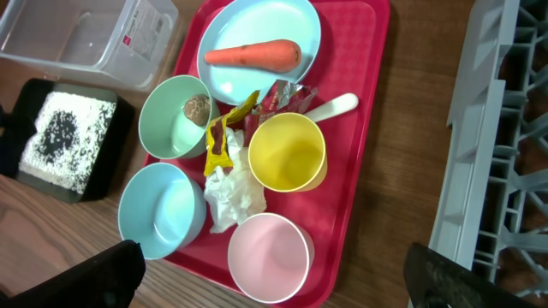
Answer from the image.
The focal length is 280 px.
In the photo, does the tissue at <235, 191> lie right or left of the red tray at <343, 73>?
(1) right (2) left
(2) left
Work out the camera-relative left/right, up/down and forward/back move that takes the tissue at <235, 191> to the spot where the pink cup at <271, 246> is.
(1) left 4.0 cm; down 6.5 cm; forward 0.9 cm (2) right 4.0 cm; up 6.5 cm; forward 0.9 cm (3) left 4.0 cm; up 6.5 cm; forward 0.9 cm (4) right 4.0 cm; down 6.5 cm; forward 0.9 cm
(4) right 4.0 cm; down 6.5 cm; forward 0.9 cm
Quick question: if the gripper goes left, does it move away from the yellow cup at <288, 159>?
(1) Yes (2) No
(1) Yes
Say whether the pink cup at <271, 246> appears up or down from the yellow cup at <288, 159> in the image.
(1) down (2) up
(1) down
Using the red tray at <343, 73> as the origin, is the pink cup at <271, 246> up or down along the image's vertical axis?
(1) down (2) up
(1) down
